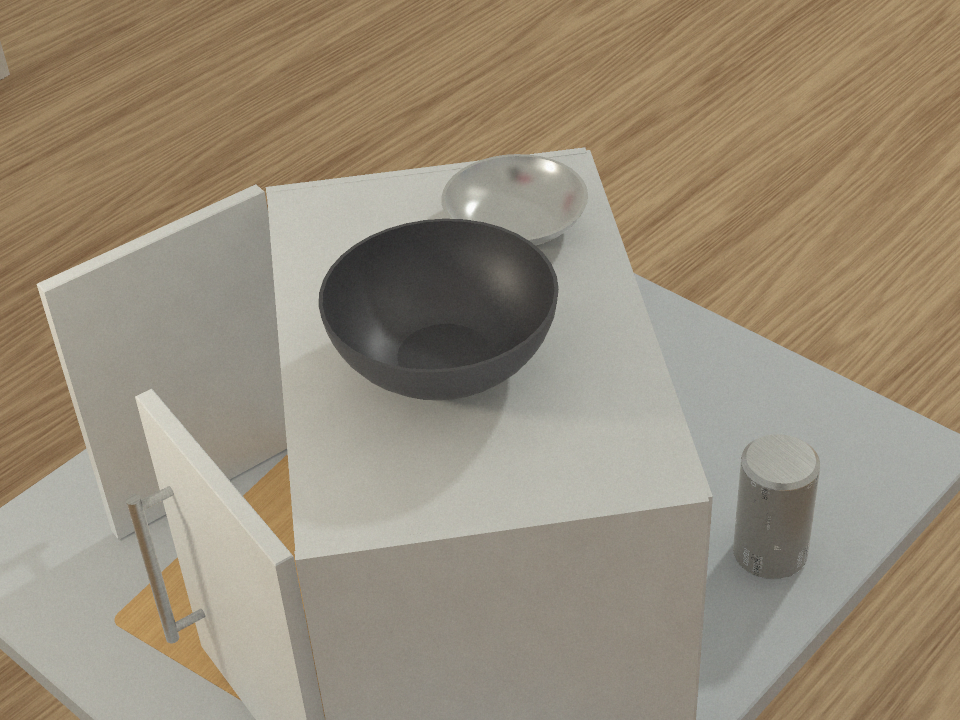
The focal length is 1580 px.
The camera sees the can at (775, 506) at a depth of 1.32 m.
The distance between the lens and the bowl at (518, 195) is 1.32 m.
As the crow flies, the can at (775, 506) to the bowl at (518, 195) is 0.34 m.
